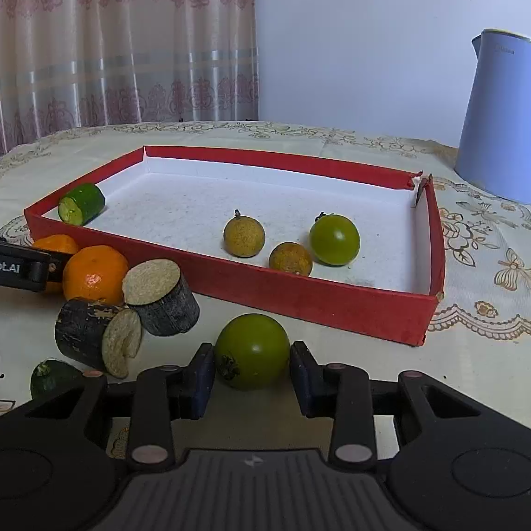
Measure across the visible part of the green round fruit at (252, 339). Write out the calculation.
Actual size ≈ 3.1 cm
Edges: (252, 313), (252, 389)
Size in pixels = 389 - 313 = 76 px
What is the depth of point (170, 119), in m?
1.078
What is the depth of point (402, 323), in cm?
16.8
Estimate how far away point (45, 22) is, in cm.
66.7
